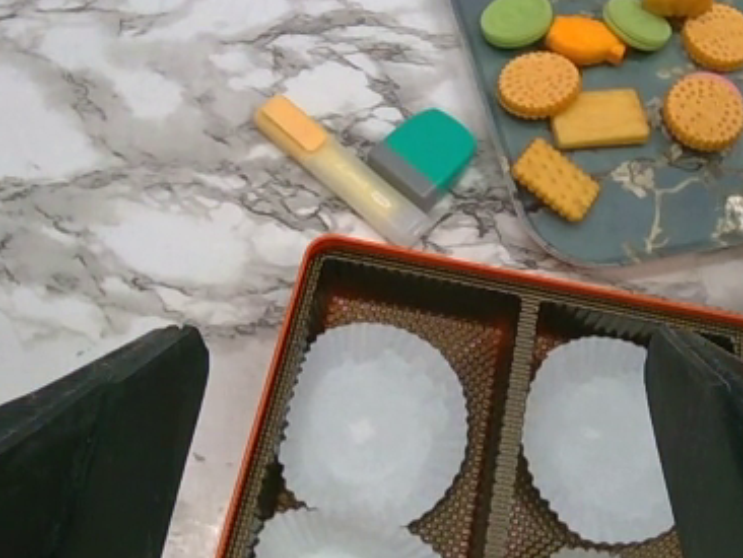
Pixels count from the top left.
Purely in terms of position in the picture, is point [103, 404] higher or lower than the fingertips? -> Lower.
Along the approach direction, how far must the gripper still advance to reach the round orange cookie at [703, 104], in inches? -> 11.1 in.
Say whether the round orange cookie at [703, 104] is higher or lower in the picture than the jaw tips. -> Higher.
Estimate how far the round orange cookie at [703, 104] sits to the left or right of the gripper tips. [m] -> 0.150 m to the right.
